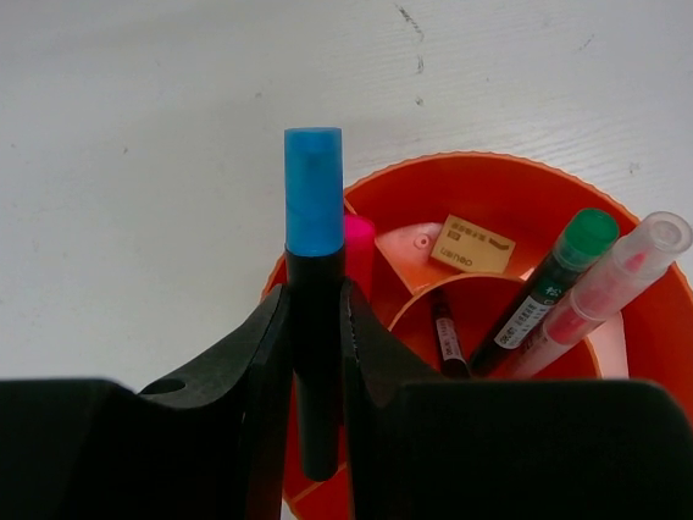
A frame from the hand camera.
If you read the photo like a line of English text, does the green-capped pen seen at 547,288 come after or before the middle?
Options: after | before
after
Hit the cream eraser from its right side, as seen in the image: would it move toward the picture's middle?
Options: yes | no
yes
